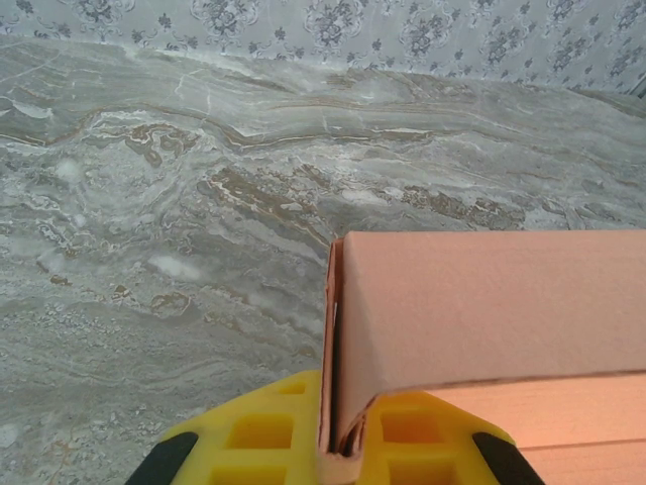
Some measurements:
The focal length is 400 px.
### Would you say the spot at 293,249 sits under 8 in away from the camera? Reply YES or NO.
NO

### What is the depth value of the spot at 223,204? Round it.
That's 11 in.

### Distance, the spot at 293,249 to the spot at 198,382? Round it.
Close to 4 in.

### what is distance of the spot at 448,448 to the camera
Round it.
The depth is 2 in.

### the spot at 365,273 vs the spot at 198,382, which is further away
The farther one is the spot at 198,382.

